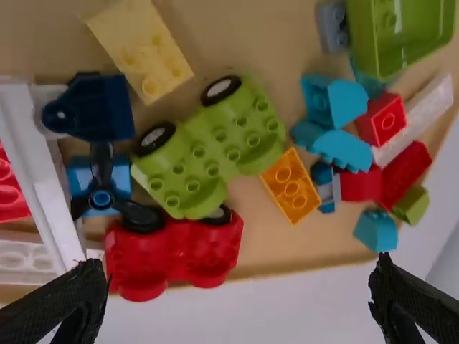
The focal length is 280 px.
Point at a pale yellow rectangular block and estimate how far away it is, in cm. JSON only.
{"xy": [140, 49], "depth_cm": 14.0}
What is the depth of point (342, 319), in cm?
38.5
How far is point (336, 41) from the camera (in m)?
0.191
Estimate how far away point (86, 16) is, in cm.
14.3
